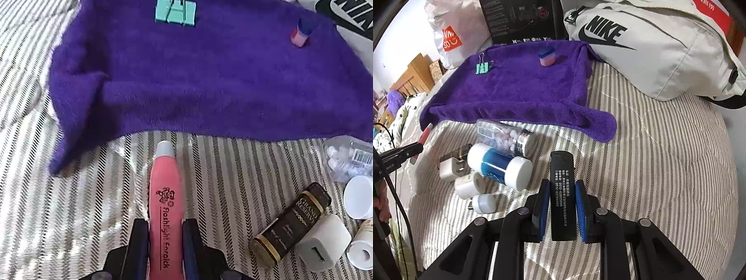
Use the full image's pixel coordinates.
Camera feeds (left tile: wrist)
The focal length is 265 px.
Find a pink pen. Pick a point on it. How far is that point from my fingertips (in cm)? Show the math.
Where the fingertips would meet: at (164, 228), depth ≈ 13.1 cm
Pink pen: at (164, 205), depth ≈ 12.4 cm
Ahead = object depth - fingertip depth = 12.4 - 13.1 = -0.7 cm
Right of the fingertips ≈ 0.0 cm
Down from the fingertips ≈ -1.3 cm
Straight-line distance = √(ahead² + right² + down²) = √((-0.7)² + 0.0² + (-1.3)²) = 1.5 cm
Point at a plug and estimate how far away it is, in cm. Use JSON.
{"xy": [325, 244], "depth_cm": 13.8}
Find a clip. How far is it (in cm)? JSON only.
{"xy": [176, 9], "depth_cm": 24.5}
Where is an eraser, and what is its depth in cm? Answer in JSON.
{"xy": [301, 32], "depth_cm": 26.7}
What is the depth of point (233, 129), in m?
0.185
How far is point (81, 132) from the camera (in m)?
0.139
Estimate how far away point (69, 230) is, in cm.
14.1
